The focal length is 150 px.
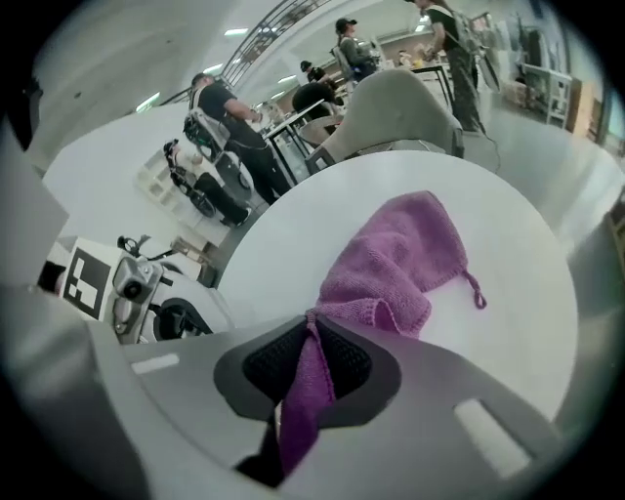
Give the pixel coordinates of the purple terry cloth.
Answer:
[391,263]

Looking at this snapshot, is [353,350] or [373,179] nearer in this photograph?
[353,350]

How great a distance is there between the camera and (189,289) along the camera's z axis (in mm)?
113

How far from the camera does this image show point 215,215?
2.045 meters

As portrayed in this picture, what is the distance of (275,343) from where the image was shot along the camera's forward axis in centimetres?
7.2

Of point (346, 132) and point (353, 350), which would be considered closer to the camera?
point (353, 350)

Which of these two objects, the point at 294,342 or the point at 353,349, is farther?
the point at 294,342

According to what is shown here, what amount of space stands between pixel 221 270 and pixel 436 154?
2187 mm

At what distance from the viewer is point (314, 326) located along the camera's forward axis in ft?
0.342

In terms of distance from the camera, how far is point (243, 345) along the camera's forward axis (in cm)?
6.2

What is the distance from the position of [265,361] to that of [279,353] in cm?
1.4

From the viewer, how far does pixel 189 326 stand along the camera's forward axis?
10.1cm

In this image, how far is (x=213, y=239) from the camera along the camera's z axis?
214.9 cm

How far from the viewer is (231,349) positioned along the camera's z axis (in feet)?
0.185

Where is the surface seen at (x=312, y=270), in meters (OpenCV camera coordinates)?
(-0.002, 0.034, 0.178)

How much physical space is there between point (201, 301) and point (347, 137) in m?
0.690

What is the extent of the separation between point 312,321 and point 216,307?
0.297ft

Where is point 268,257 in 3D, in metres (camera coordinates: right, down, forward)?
(-0.076, 0.024, 0.240)
